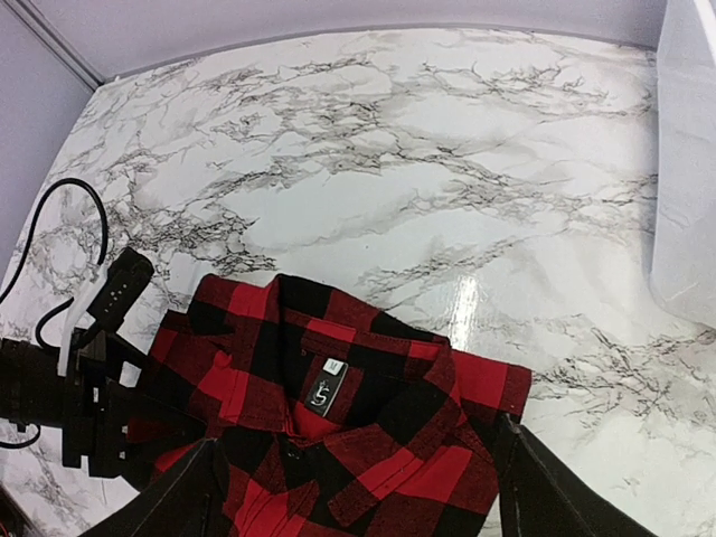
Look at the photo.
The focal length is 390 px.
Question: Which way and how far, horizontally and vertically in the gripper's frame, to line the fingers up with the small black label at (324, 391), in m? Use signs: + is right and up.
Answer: -0.016, -0.088

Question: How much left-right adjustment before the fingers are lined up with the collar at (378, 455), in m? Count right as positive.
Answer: 0.017

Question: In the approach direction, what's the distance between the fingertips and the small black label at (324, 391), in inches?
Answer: 4.6

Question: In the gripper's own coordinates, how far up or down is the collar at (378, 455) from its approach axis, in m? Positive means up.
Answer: -0.104

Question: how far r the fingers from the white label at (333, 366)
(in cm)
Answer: 14.9

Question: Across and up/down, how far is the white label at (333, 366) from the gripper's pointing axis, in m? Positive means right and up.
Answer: -0.010, -0.076

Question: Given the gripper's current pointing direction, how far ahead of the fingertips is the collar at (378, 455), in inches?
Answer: 3.0

